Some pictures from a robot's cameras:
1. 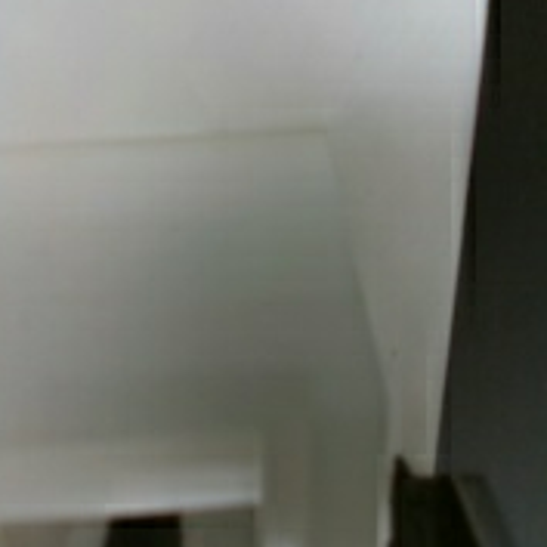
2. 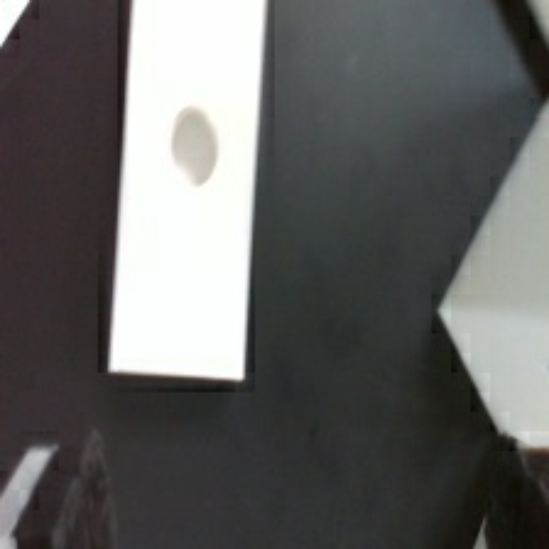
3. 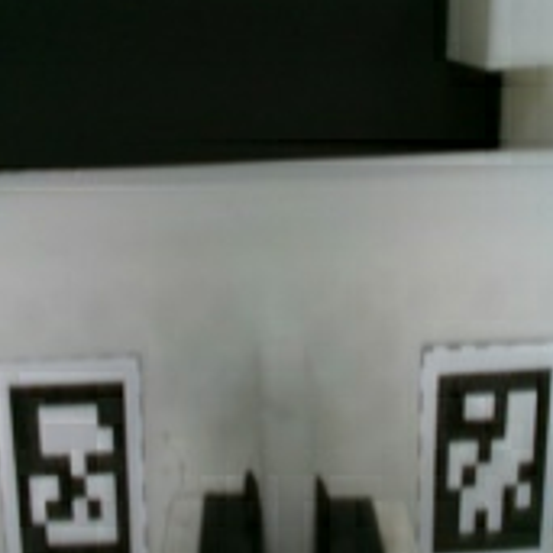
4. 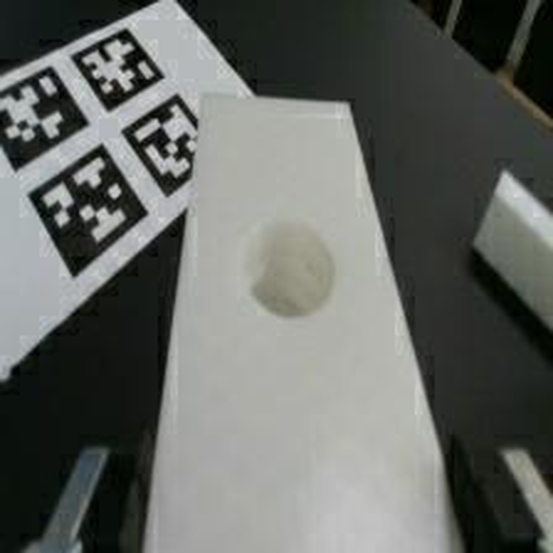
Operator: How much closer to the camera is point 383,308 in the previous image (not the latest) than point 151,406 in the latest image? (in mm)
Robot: 78 mm
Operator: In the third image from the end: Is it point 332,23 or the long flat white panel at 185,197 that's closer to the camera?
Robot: The long flat white panel at 185,197
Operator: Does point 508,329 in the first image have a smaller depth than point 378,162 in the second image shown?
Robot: Yes
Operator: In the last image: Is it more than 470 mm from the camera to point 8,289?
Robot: No
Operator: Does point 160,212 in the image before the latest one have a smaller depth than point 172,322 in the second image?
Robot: Yes
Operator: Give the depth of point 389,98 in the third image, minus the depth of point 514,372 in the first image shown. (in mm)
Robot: 23 mm
